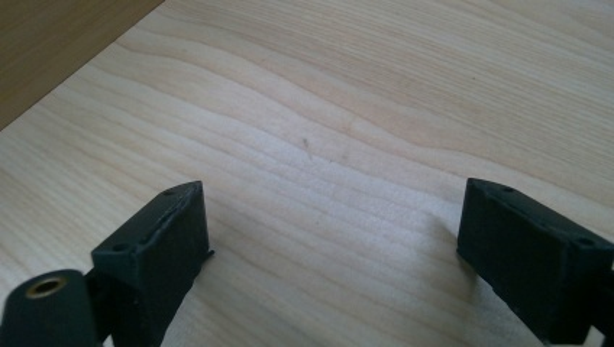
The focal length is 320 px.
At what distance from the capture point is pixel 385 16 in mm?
157

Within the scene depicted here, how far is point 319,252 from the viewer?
0.099 metres

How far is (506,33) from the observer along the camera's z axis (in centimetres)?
15.1

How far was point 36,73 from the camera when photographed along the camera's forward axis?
0.124 metres

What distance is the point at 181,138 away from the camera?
12.1cm

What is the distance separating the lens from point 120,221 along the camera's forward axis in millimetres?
104

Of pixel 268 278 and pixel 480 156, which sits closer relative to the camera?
pixel 268 278

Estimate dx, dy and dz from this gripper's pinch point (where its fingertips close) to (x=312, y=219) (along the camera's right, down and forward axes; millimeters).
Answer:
(-7, 9, -8)

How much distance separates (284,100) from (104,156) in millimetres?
71

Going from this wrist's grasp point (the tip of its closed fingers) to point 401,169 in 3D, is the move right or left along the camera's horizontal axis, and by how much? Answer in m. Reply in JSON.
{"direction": "right", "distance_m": 0.026}

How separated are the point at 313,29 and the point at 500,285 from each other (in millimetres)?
131

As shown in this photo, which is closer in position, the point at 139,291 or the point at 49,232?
the point at 139,291

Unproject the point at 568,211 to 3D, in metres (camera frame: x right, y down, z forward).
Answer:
(0.089, 0.013, 0.106)

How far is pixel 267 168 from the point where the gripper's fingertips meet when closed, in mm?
25

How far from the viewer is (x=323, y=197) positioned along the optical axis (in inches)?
4.28

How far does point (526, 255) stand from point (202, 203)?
0.251 feet

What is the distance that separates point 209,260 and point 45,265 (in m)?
0.051

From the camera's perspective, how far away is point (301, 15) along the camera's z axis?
0.516 ft

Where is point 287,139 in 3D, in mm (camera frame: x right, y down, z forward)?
(-7, -13, 120)

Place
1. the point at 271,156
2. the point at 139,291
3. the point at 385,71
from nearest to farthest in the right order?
1. the point at 139,291
2. the point at 271,156
3. the point at 385,71

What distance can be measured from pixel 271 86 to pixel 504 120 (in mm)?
96

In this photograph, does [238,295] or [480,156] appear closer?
[238,295]

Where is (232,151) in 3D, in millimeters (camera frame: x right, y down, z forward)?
(-28, -8, 118)

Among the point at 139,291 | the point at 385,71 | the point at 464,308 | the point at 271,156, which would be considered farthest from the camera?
the point at 385,71

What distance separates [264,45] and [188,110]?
0.048 meters

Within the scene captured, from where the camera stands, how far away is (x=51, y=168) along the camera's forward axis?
0.114 metres

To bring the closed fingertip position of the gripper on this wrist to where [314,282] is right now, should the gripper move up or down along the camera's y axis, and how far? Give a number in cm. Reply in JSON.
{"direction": "down", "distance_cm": 2.6}
